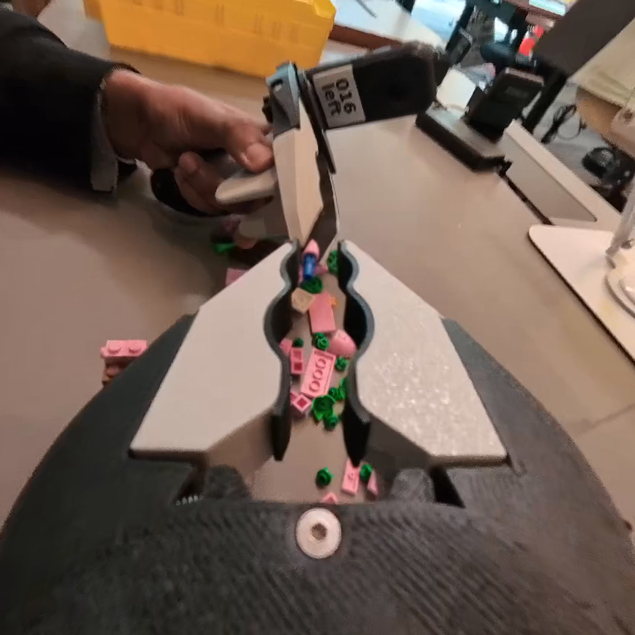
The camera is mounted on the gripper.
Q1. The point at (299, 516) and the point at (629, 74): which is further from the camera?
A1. point at (629, 74)

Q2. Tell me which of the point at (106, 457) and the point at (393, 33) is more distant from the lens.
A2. point at (393, 33)

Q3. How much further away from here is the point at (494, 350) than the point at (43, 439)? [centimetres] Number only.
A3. 10.7

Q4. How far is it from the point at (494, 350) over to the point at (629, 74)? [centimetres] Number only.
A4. 25.7

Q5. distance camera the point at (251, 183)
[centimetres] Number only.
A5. 18.8

